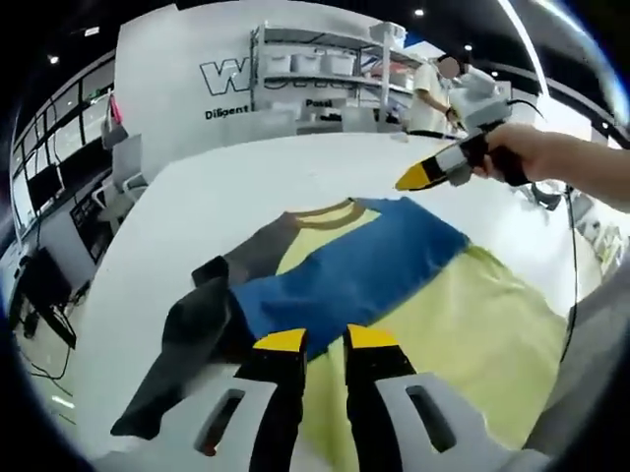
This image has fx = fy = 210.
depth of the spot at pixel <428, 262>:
9.3 inches
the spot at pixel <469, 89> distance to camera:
5.7 inches
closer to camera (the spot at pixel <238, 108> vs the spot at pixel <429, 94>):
the spot at pixel <429, 94>
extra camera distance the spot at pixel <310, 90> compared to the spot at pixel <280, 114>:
46.4 inches
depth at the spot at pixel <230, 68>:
66.4 inches
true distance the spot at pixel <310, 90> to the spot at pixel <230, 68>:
43.3 inches
